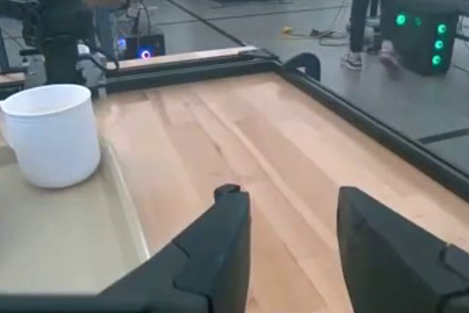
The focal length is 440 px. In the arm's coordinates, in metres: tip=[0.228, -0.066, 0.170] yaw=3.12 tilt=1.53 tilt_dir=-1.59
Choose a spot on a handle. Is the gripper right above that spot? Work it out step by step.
Handle: pixel (0, 113)
Going straight down, the gripper lands: below the image
Offset right in the image: about -0.261 m
Offset up in the image: about 0.326 m
Image right, in the arm's axes = (cos(yaw), sin(yaw)) = (cos(3.12), sin(3.12)) = (-1.000, 0.022)
Image up, in the arm's axes = (-sin(yaw), cos(yaw)) = (-0.022, -1.000)
Move = offset right * image right + offset up * image up = -0.261 * (-1.000, 0.022) + 0.326 * (-0.022, -1.000) = (0.254, -0.332) m
Goal = tip + move = (0.228, -0.066) + (0.254, -0.332) = (0.482, -0.398) m
Length of the move = sqrt(0.254^2 + (-0.332)^2) = 0.418 m
Lined up (within 0.02 m)? 0.418 >= 0.02, so no
